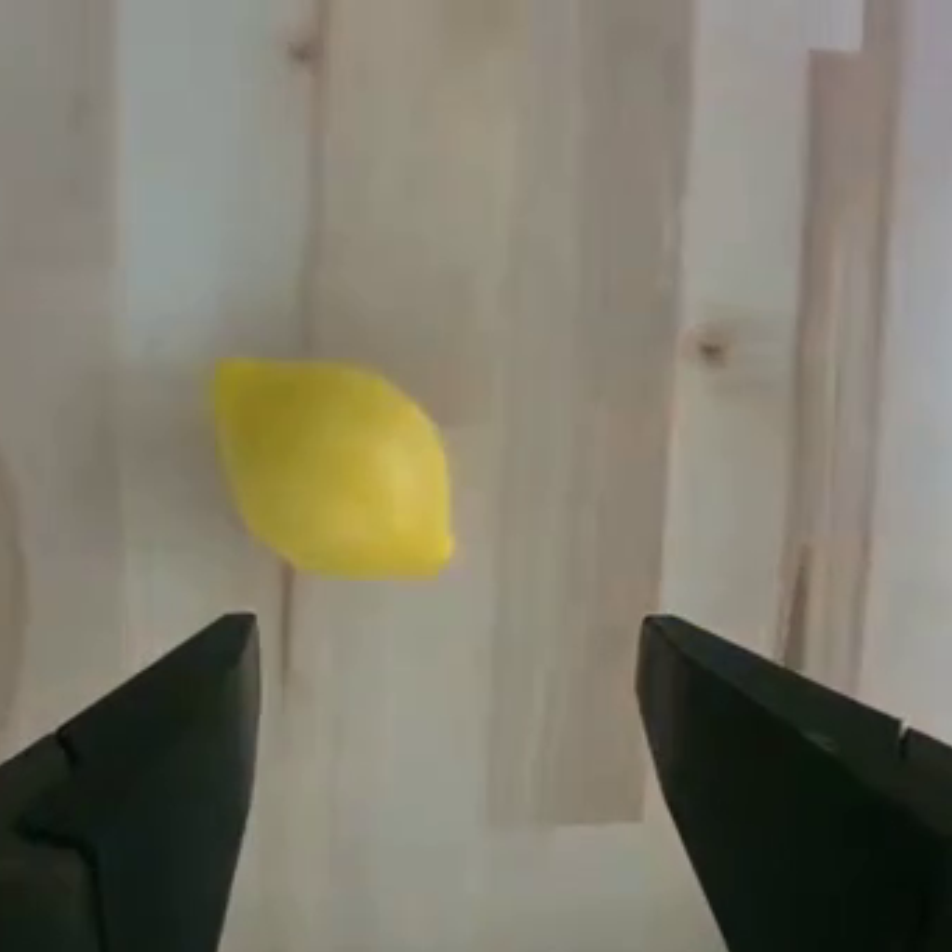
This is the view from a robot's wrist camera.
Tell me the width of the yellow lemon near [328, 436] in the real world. Maybe 0.045 m.
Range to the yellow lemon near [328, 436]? It's roughly 0.180 m from the lens.
